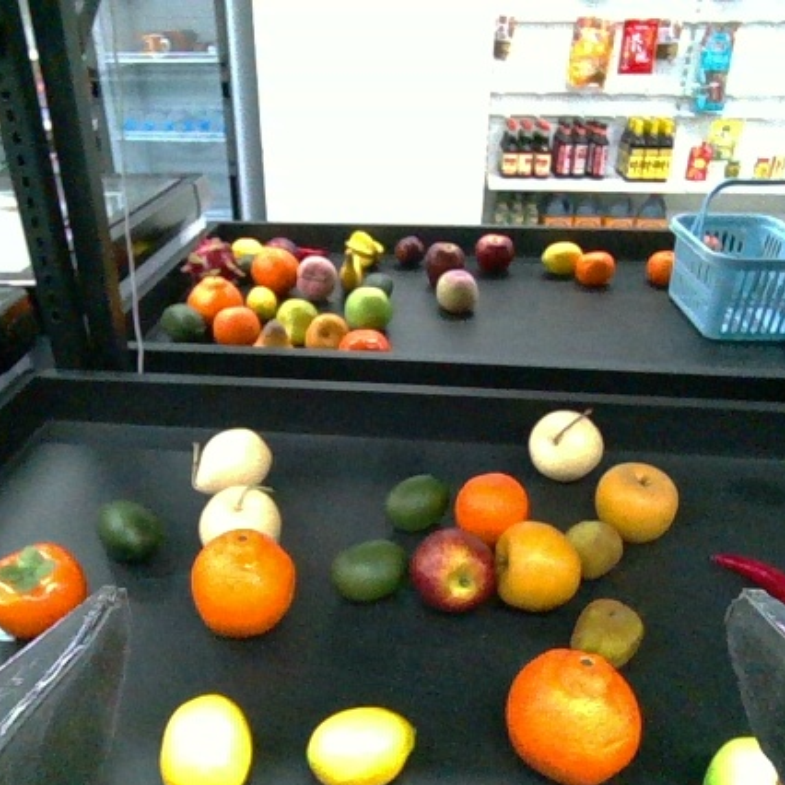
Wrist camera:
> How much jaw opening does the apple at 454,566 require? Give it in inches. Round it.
roughly 3 in
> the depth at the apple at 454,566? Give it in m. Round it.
roughly 0.70 m
